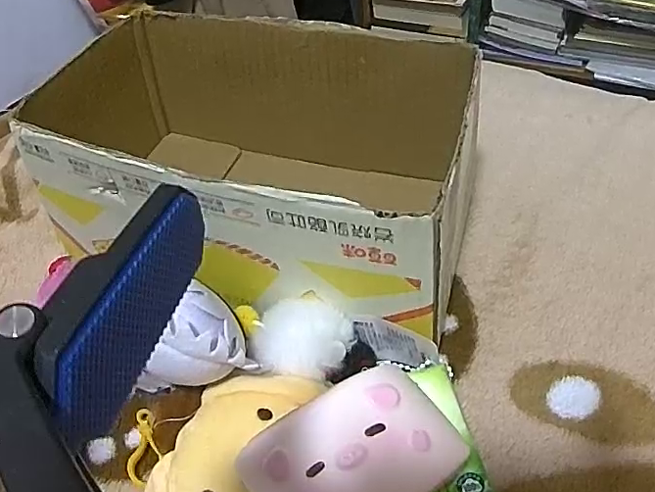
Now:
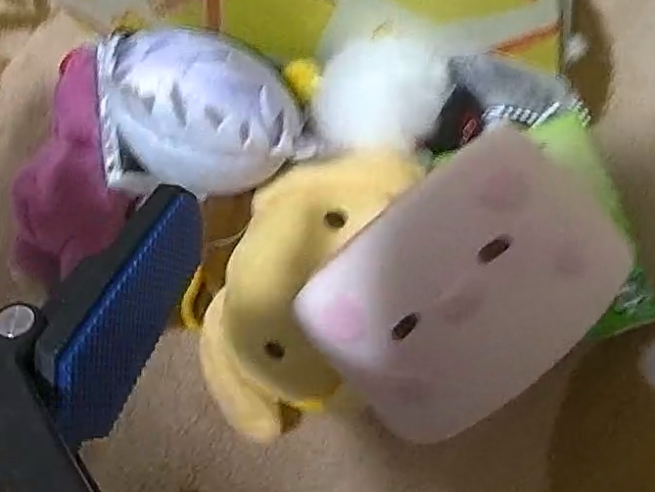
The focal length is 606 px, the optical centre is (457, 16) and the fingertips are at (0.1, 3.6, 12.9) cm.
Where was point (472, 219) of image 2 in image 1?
[364, 410]
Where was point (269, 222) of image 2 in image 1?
[214, 410]
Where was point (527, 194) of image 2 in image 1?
[398, 404]
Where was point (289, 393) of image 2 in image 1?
out of view
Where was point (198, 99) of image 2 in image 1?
[184, 317]
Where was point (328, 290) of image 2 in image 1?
[261, 444]
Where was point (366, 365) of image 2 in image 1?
out of view
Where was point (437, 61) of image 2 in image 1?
[345, 322]
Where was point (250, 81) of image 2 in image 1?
[217, 313]
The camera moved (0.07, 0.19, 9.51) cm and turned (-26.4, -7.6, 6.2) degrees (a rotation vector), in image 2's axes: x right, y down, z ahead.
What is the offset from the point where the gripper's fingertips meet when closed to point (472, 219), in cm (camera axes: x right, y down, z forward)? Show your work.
Same point in image 1: (364, 410)
Lens distortion: too large to triangulate
Depth by eye ≈ 12.8 cm
Right of the camera ≈ 0.3 cm
Down from the camera ≈ 4.5 cm
From the fingertips = (right, down, depth) - fingertips = (0.3, 4.5, 12.8) - (0.1, 3.6, 12.9) = (0.2, 0.9, -0.1) cm
Is that point where the fingertips would close? yes
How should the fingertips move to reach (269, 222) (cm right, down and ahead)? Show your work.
Same point in image 1: (214, 410)
Lens distortion: too large to triangulate
Depth by eye ≈ 18.2 cm
Right of the camera ≈ -6.1 cm
Down from the camera ≈ 6.7 cm
From the fingertips = (right, down, depth) - fingertips = (-6.1, 6.7, 18.2) - (0.1, 3.6, 12.9) = (-6.2, 3.1, 5.3) cm
Is that point where the fingertips would close? no
